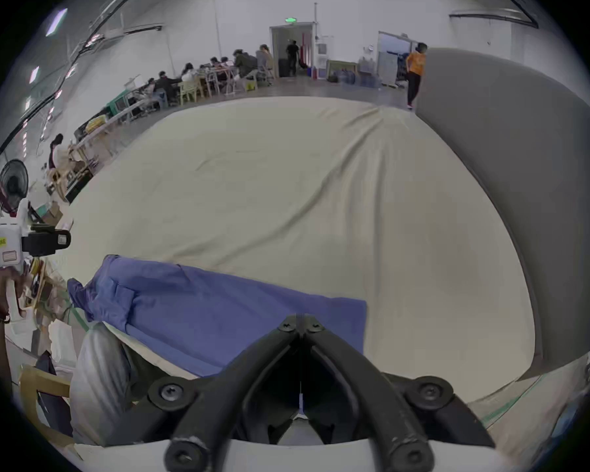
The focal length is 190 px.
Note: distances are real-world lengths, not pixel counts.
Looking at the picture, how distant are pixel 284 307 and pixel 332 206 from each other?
222mm

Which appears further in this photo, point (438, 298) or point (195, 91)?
point (195, 91)

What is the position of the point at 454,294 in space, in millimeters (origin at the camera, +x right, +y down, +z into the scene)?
(284, 106, 242)

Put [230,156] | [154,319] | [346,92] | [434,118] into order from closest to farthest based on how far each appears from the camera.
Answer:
[154,319] < [230,156] < [434,118] < [346,92]

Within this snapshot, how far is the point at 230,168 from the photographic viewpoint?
486mm

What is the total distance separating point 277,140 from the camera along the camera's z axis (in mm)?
578

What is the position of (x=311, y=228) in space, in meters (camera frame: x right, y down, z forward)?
(0.030, -0.013, 0.344)

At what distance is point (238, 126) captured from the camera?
2.309 feet

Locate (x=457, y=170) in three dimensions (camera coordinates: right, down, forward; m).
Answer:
(0.588, -0.236, 0.480)

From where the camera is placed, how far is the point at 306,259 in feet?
1.007

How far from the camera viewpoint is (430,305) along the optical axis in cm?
24.0

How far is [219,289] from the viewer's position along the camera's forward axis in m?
0.272

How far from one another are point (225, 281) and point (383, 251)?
0.902 feet

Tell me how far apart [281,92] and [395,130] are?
3.909m

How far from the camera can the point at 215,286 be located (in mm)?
274

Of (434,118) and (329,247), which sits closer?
(329,247)

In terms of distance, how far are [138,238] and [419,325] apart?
600 mm

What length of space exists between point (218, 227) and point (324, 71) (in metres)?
6.626

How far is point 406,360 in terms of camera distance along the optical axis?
7.76 inches

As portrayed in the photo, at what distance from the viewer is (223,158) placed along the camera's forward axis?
52.9 centimetres

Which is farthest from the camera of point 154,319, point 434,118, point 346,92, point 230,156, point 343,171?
point 346,92

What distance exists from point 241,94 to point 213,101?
26.00 inches

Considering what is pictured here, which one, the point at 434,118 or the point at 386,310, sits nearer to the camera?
the point at 386,310
